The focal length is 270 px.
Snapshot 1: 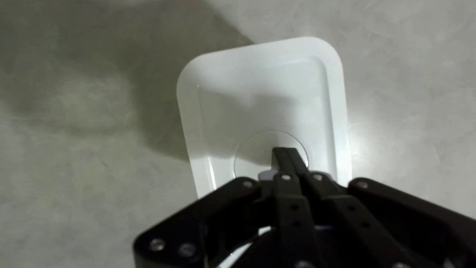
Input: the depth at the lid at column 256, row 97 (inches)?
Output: 6.9 in
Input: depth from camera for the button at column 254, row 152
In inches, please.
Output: 7.3 in
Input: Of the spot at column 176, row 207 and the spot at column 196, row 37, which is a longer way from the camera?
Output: the spot at column 176, row 207
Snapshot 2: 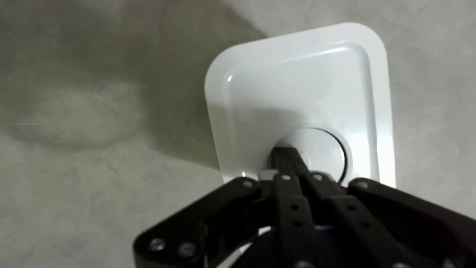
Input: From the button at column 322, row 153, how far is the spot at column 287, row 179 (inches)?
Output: 2.3 in
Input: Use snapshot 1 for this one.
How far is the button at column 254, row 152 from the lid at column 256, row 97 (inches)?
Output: 1.5 in
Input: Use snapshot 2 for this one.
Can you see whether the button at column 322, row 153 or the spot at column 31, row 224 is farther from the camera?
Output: the spot at column 31, row 224
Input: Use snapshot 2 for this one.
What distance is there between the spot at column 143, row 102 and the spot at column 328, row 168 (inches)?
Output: 8.9 in
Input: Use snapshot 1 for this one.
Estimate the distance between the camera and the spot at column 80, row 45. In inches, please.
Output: 12.5 in
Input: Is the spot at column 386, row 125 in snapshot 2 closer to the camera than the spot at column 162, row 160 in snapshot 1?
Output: yes
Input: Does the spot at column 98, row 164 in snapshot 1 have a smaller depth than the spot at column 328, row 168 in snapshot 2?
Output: no
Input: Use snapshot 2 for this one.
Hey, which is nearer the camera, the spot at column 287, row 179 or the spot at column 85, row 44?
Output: the spot at column 287, row 179
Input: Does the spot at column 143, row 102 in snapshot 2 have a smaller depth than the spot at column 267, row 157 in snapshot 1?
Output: no
